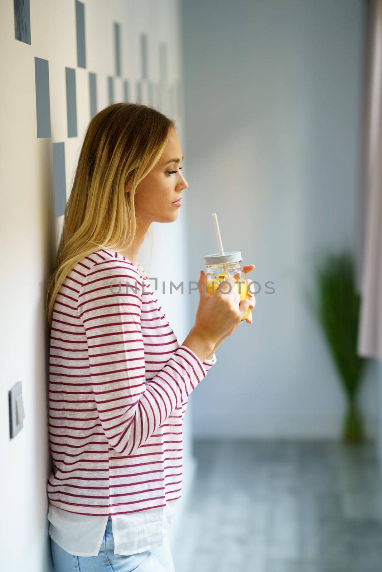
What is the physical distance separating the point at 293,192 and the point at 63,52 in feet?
7.62

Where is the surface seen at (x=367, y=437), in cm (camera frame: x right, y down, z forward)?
(104, 89, 346)

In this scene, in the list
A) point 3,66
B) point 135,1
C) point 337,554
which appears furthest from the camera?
point 337,554

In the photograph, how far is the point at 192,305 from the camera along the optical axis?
3.54 meters

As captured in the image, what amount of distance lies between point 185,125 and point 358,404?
1.92m

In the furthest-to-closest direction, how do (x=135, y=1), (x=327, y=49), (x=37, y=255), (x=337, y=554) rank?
1. (x=327, y=49)
2. (x=337, y=554)
3. (x=135, y=1)
4. (x=37, y=255)

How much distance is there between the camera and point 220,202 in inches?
137

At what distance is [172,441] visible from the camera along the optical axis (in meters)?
1.09

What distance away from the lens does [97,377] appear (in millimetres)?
940

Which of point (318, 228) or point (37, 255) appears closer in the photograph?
point (37, 255)

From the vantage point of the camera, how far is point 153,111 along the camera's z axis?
1.14 m

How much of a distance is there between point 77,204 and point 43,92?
0.22 meters

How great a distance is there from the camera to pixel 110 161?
3.57 feet

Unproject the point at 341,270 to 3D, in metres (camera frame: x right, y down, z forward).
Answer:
(0.86, -0.09, 3.37)

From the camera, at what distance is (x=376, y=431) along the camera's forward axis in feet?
11.3

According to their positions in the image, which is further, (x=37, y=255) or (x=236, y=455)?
(x=236, y=455)

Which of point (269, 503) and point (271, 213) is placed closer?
point (269, 503)

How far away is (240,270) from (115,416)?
443mm

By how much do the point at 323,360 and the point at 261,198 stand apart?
1.02 meters

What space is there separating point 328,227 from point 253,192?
1.58ft

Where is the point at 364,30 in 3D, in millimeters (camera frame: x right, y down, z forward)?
(954, -1400, 3223)

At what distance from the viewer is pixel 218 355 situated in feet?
11.7

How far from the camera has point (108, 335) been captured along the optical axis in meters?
0.94
